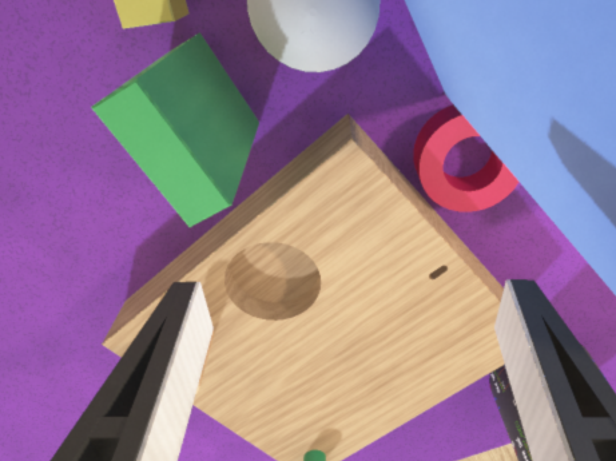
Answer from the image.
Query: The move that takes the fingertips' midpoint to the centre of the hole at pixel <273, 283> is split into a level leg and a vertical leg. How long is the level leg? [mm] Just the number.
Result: 107
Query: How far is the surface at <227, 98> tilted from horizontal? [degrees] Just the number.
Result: 90
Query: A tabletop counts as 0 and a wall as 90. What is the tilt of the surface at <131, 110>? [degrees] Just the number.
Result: 0
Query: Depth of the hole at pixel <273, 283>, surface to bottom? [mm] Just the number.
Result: 16
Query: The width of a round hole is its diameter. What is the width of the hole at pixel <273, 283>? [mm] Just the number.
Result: 52
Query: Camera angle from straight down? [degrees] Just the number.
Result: 31
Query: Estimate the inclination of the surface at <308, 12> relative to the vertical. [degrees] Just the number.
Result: 84
